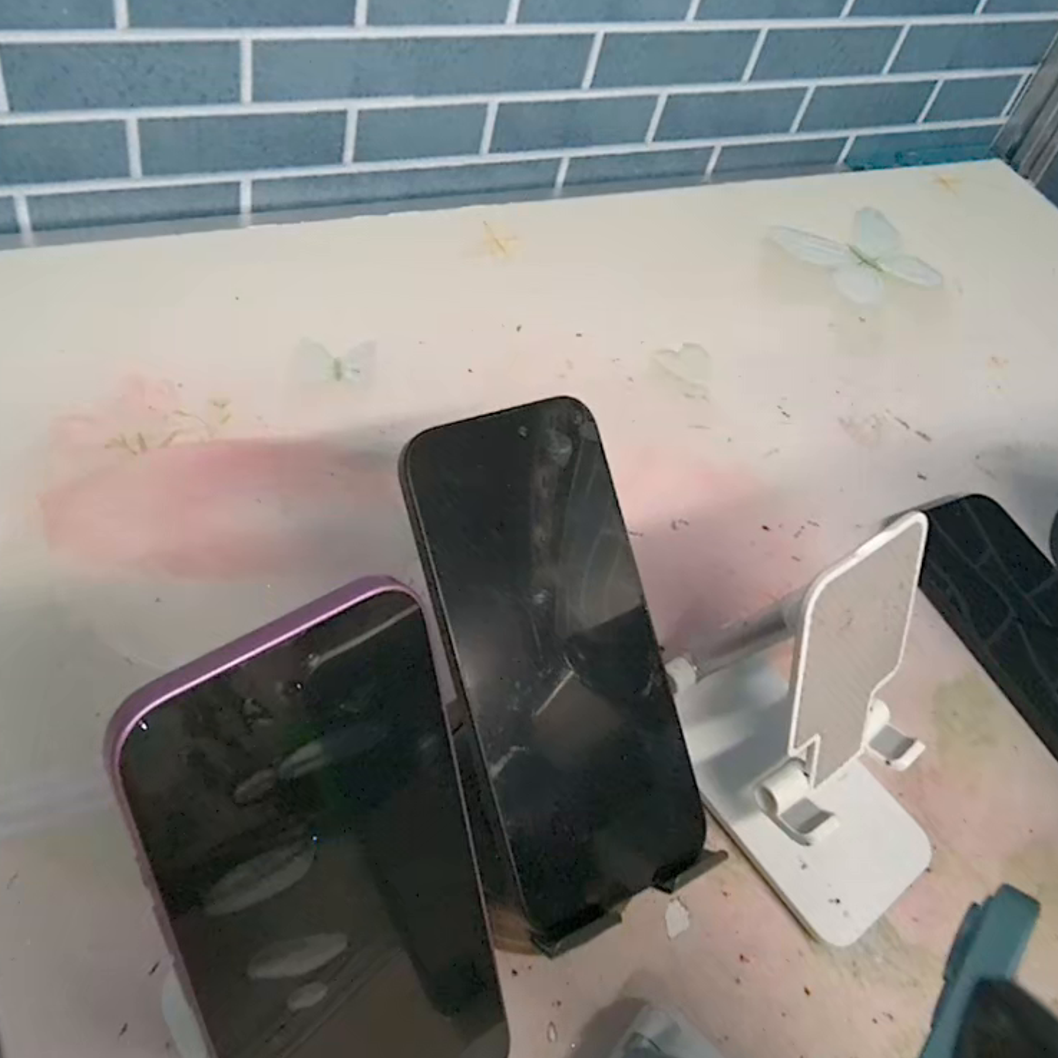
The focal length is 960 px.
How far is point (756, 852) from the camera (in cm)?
36.5
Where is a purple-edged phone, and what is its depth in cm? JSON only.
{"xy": [281, 750], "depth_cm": 20.1}
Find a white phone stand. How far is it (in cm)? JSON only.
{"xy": [797, 786], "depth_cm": 37.3}
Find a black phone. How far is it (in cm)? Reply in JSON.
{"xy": [587, 809], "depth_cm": 29.8}
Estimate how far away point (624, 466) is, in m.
0.486
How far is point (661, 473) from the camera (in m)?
0.489
